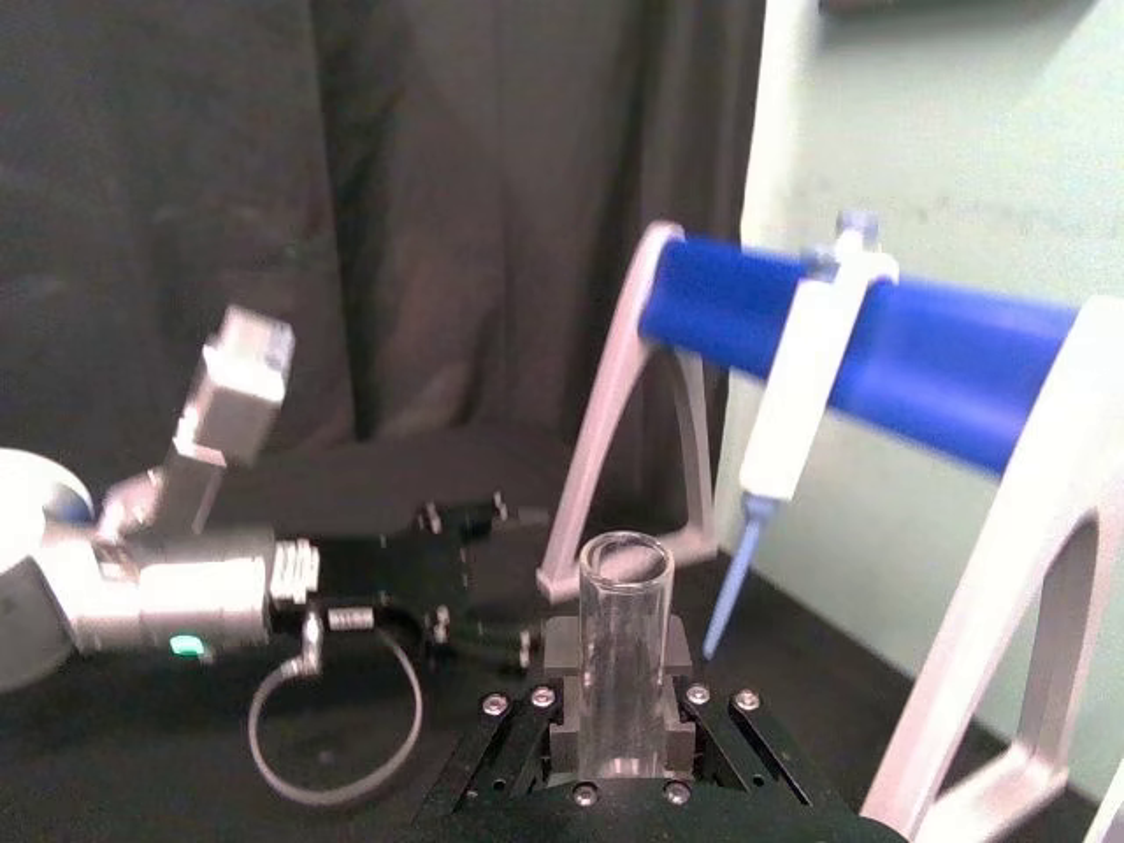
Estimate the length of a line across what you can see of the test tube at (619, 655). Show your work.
Real span: about 1.6 cm
Edges: (581, 655), (665, 656)
Span in pixels = sqrt((665 - 581)^2 + (656 - 655)^2) = 84 px
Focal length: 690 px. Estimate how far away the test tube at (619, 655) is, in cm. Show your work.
Distance = focal length * real span / span in pixels = 690 * 1.6 / 84 = 13.1 cm
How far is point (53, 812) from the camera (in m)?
0.349
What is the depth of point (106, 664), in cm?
44.0
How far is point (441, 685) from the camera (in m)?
0.442
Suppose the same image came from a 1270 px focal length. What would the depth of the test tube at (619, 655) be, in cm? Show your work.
Distance = focal length * real span / span in pixels = 1270 * 1.6 / 84 = 24.2 cm
